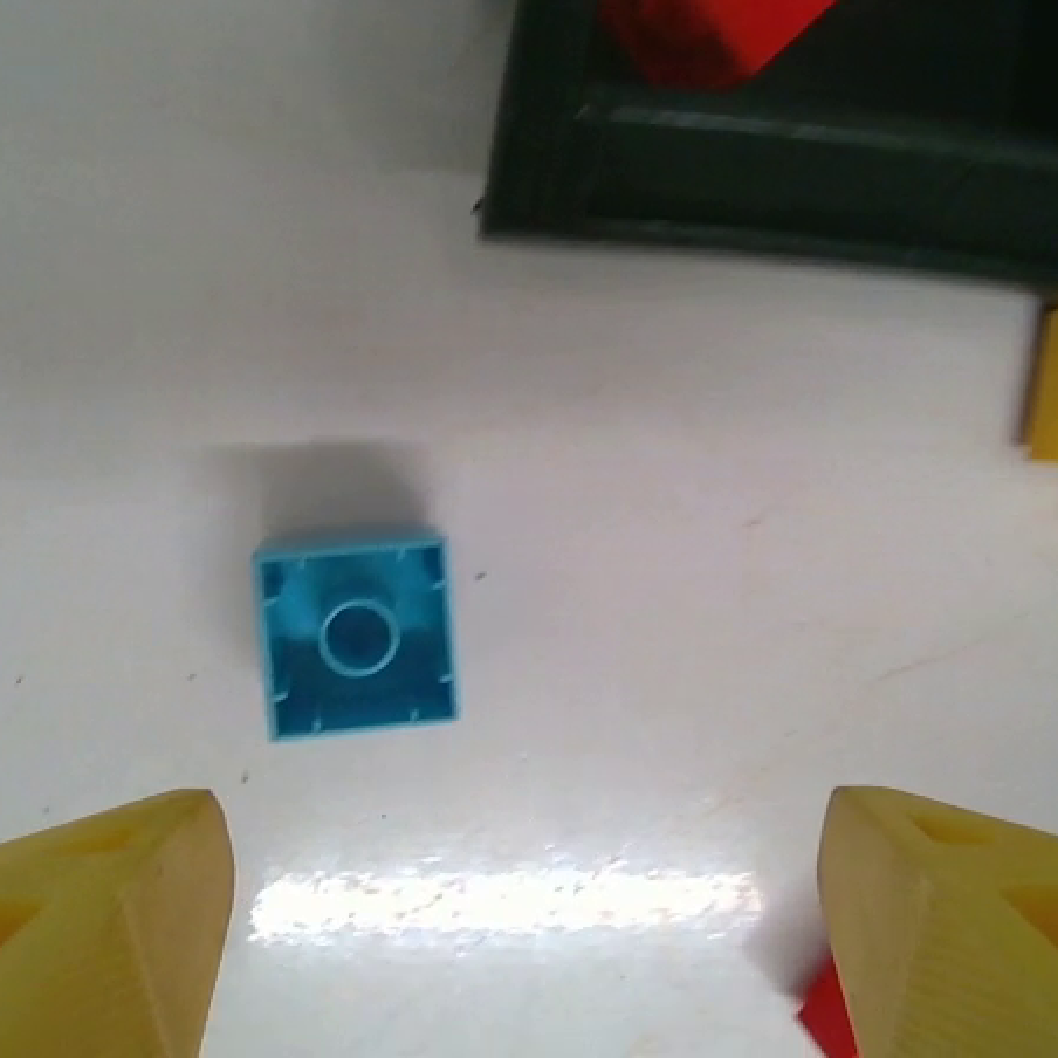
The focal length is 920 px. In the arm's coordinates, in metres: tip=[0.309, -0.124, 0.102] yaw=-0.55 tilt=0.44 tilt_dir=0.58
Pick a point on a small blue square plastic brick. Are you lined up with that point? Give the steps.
Small blue square plastic brick: at (356, 637)
Where the gripper would land: (449, 682)
Error right in the picture ≈ -0.015 m
Error up in the picture ≈ 0.009 m
Picture right, in the arm's axes = (cos(yaw), sin(yaw)) = (cos(-0.55), sin(-0.55)) = (0.853, -0.523)
Picture up, in the arm's axes = (-sin(yaw), cos(yaw)) = (0.523, 0.853)
Move = error right × picture right + error up × picture up = -0.015 × (0.853, -0.523) + 0.009 × (0.523, 0.853) = (-0.008, 0.016) m
Goal = tip + move = (0.309, -0.124) + (-0.008, 0.016) = (0.301, -0.108) m
Length of the move = √((-0.008)² + 0.016²) = 0.018 m
Lined up (within 0.02 m)? 0.018 < 0.02, so yes
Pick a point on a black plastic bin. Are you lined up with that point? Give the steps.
Black plastic bin: at (813, 157)
Where the gripper would land: (449, 682)
Error right in the picture ≈ 0.054 m
Error up in the picture ≈ 0.082 m
Picture right, in the arm's axes = (cos(yaw), sin(yaw)) = (cos(-0.55), sin(-0.55)) = (0.853, -0.523)
Picture up, in the arm's axes = (-sin(yaw), cos(yaw)) = (0.523, 0.853)
Move = error right × picture right + error up × picture up = 0.054 × (0.853, -0.523) + 0.082 × (0.523, 0.853) = (0.089, 0.042) m
Goal = tip + move = (0.309, -0.124) + (0.089, 0.042) = (0.398, -0.082) m
Length of the move = √(0.089² + 0.042²) = 0.098 m
Lined up (within 0.02 m)? 0.098 ≥ 0.02, so no
